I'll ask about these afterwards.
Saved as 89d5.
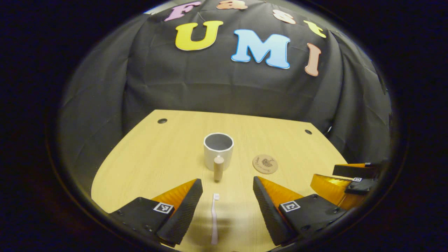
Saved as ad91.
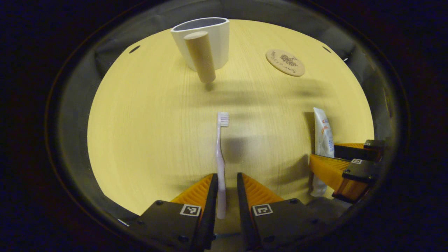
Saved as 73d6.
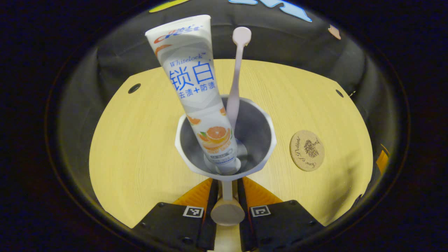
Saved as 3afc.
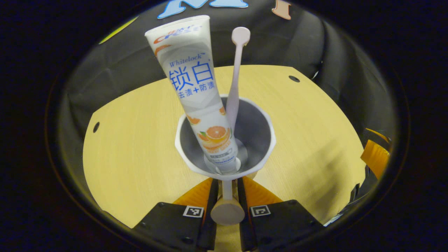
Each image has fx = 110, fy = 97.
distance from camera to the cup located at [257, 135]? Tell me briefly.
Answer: Roughly 12.5 centimeters.
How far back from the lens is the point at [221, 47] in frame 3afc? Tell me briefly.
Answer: Roughly 39.3 centimeters from the viewpoint.
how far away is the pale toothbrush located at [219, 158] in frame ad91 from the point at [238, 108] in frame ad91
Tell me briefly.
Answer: About 7.6 centimeters.
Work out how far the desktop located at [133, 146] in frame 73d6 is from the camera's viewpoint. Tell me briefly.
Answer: 18.2 centimeters or so.
